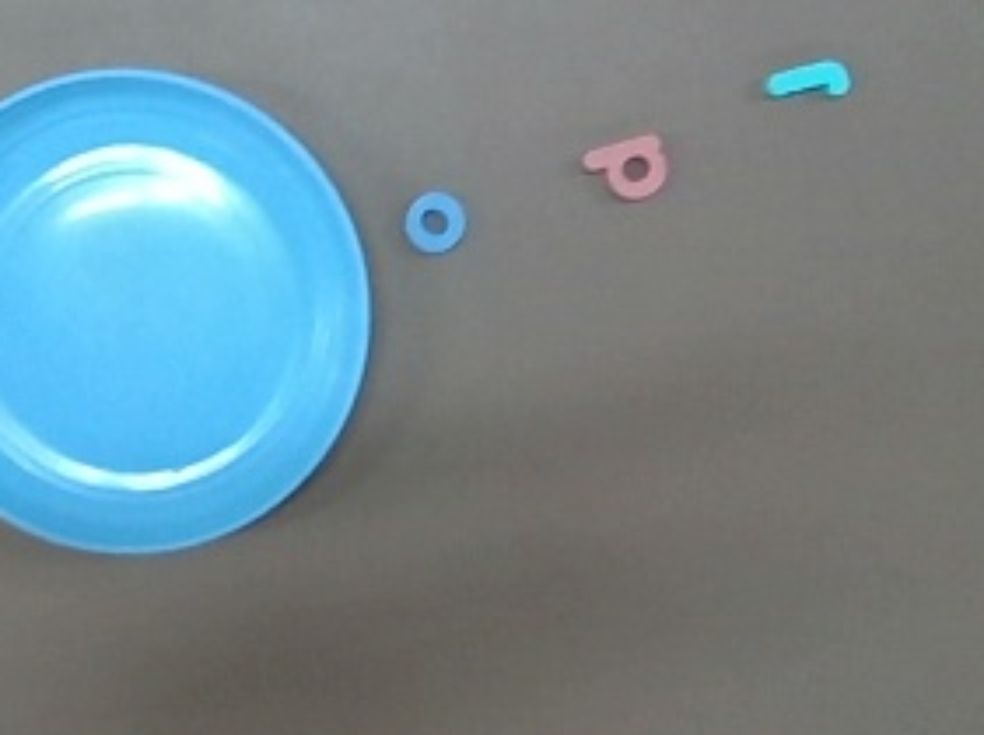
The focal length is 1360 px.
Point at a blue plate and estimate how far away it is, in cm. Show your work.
Location: (127, 309)
Endpoints: (127, 71), (127, 551)
Span in the image = 551 − 71 = 480 px
Actual span ≈ 19.8 cm
Depth = focal length × actual span ÷ span in the image = 1360 × 19.8 ÷ 480 = 56.1 cm
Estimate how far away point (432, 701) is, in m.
0.597
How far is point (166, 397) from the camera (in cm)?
57.4
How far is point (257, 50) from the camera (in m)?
0.563
